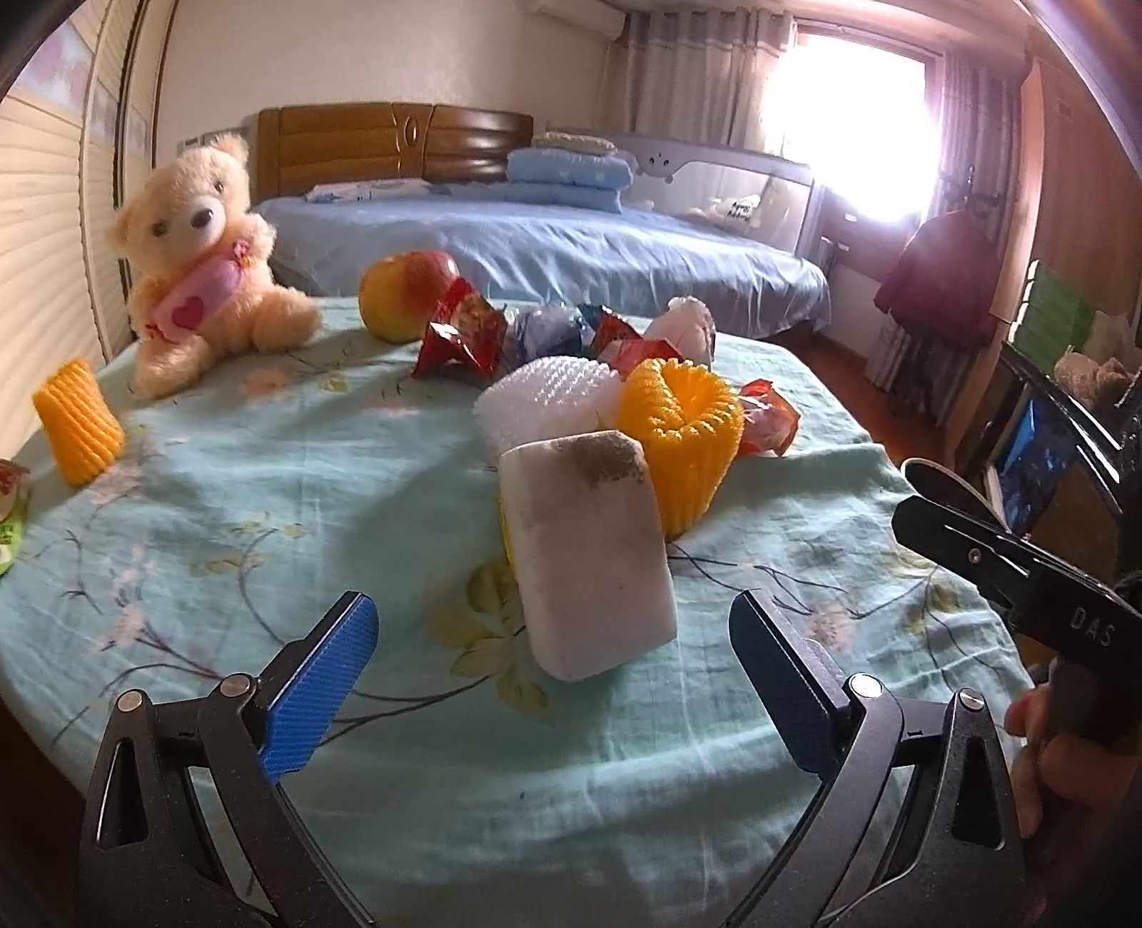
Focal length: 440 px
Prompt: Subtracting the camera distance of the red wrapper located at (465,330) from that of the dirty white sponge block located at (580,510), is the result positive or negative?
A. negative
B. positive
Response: A

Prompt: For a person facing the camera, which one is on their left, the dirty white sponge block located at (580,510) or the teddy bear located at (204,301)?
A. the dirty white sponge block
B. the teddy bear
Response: A

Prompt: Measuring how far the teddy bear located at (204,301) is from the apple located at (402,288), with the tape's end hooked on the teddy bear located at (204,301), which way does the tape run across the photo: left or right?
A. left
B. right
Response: B

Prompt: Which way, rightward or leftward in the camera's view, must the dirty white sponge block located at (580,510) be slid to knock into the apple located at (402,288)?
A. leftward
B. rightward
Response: A

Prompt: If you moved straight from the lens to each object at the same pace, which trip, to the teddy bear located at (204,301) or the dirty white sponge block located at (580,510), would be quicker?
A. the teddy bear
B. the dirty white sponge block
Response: B

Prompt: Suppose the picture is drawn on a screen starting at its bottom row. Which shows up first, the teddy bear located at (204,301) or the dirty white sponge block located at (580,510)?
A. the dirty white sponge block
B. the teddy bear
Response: A

